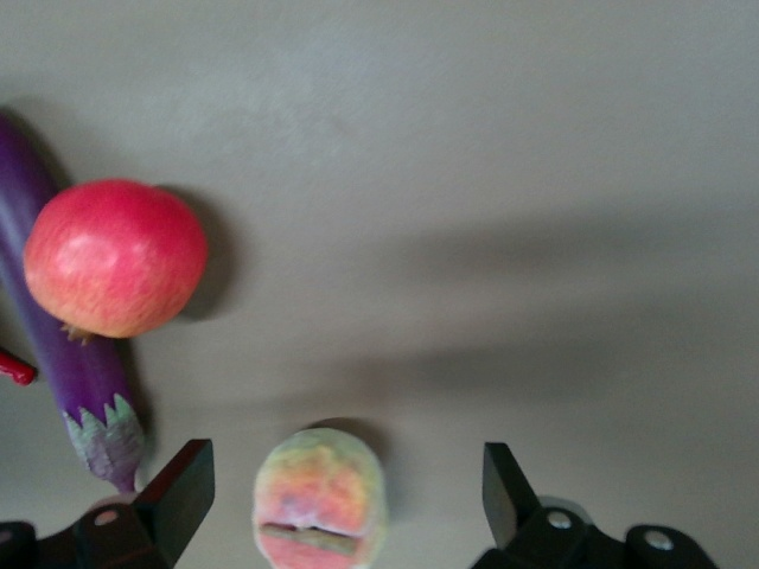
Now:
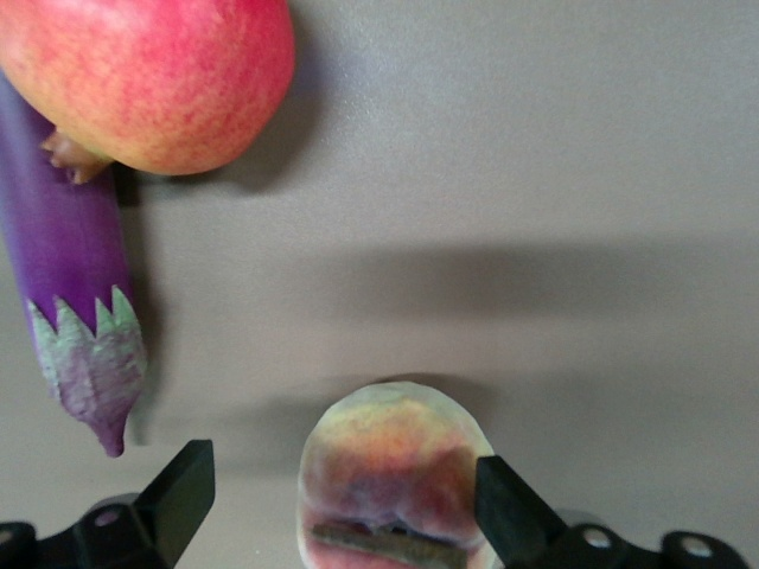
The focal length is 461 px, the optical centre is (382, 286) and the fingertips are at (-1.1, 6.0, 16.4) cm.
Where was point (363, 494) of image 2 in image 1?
[290, 507]
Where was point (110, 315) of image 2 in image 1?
[115, 412]
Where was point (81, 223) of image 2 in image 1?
[90, 359]
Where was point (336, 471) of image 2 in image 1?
[273, 492]
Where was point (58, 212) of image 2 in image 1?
[75, 355]
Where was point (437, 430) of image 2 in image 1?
[335, 467]
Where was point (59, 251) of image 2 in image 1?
[78, 378]
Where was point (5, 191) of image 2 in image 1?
[42, 347]
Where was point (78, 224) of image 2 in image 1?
[88, 360]
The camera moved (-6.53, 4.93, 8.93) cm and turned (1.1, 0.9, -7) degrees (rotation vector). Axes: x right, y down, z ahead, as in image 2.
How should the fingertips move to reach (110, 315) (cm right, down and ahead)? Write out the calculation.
Match in image 1: (115, 412)
Lens distortion: small
With the camera's turn undone = (115, 412) rotated by (-1.1, -0.9, 7) degrees = (90, 388)
Disparity in y = 388 - 315 = 73 px
Pixels from centre = 388 - 286 = 102 px
Depth = (focal length × move down - pixels from centre × move ahead) / disparity = (461 × 4.93 - 102 × 8.93) / 73 = (2272.73 - 910.86) / 73 = 1361.87 / 73 = 18.7 cm
Right of the camera = (x - centre x) × depth / focal length = (110 - 382) × 18.7 / 461 = -11.0 cm
Down from the camera = (y - centre y) × depth / focal length = (315 - 286) × 18.7 / 461 = 1.2 cm
Offset = (right, down, depth) - fingertips = (-11.0, 1.2, 18.7) - (-1.1, 6.0, 16.4) = (-9.9, -4.8, 2.3) cm
Between the fingers? no
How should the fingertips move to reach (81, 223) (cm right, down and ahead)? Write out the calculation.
Match in image 1: (90, 359)
Lens distortion: small
With the camera's turn undone = (90, 359) rotated by (-1.1, -0.9, 7) degrees = (72, 332)
Disparity in y = 332 - 223 = 109 px
Pixels from centre = 332 - 286 = 46 px
Depth = (focal length × move down - pixels from centre × move ahead) / disparity = (461 × 4.93 - 46 × 8.93) / 109 = (2272.73 - 410.78) / 109 = 1861.95 / 109 = 17.1 cm
Right of the camera = (x - centre x) × depth / focal length = (81 - 382) × 17.1 / 461 = -11.2 cm
Down from the camera = (y - centre y) × depth / focal length = (223 - 286) × 17.1 / 461 = -2.3 cm
Offset = (right, down, depth) - fingertips = (-11.2, -2.3, 17.1) - (-1.1, 6.0, 16.4) = (-10.1, -8.3, 0.7) cm
Between the fingers? no
